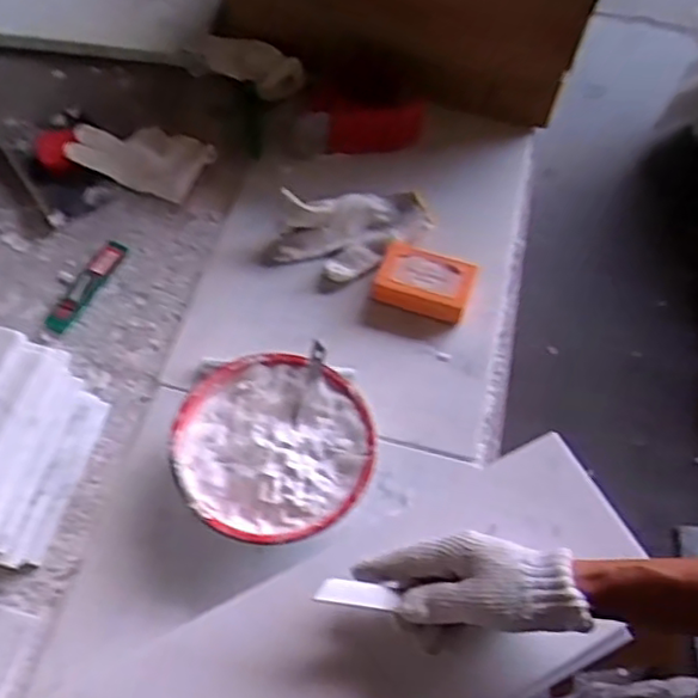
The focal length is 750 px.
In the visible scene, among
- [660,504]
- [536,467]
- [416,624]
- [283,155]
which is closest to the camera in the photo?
[416,624]

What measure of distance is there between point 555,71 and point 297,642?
0.662 m

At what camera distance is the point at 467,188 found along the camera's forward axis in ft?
2.929

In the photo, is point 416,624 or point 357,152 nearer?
point 416,624

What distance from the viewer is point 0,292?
0.762m

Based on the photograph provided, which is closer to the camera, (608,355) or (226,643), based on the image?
(226,643)

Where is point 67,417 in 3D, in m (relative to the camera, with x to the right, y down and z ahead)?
(-0.231, 0.056, 0.614)

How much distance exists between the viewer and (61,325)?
28.77 inches

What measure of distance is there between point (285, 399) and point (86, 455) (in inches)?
7.39

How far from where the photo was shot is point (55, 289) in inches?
29.95

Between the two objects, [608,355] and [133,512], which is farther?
[608,355]

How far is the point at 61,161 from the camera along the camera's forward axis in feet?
2.701

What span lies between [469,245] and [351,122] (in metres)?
0.233

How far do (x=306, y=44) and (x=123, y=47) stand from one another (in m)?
0.224

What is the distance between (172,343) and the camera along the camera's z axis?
729mm

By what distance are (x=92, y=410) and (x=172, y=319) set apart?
0.422ft

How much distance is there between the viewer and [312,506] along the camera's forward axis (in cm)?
60.5

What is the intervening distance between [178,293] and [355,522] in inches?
12.03

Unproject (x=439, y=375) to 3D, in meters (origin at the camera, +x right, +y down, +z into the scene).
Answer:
(0.085, 0.025, 0.708)

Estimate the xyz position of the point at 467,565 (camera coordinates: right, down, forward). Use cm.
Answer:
(8.0, 14.6, 50.4)

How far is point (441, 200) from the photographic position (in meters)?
0.901

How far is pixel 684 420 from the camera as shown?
60.48 inches

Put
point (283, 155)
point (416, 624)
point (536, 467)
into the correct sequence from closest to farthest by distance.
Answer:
point (416, 624)
point (536, 467)
point (283, 155)
